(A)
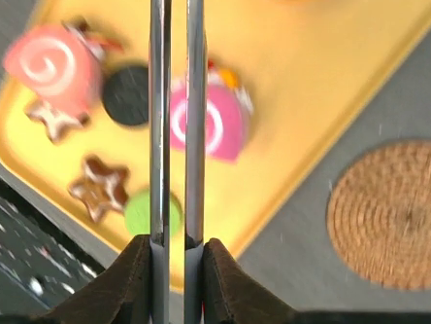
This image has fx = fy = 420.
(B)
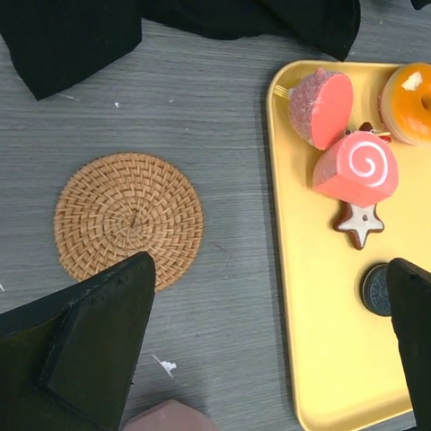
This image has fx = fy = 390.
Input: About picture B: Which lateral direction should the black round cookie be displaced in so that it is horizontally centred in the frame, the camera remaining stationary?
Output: left
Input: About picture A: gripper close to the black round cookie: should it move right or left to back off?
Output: right
